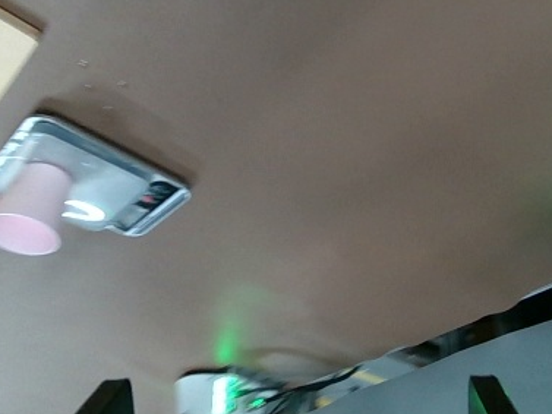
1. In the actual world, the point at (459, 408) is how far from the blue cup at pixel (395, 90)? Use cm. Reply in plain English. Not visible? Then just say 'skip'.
skip
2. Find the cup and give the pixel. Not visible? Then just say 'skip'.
(22, 217)
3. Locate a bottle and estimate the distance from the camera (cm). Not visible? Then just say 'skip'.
skip
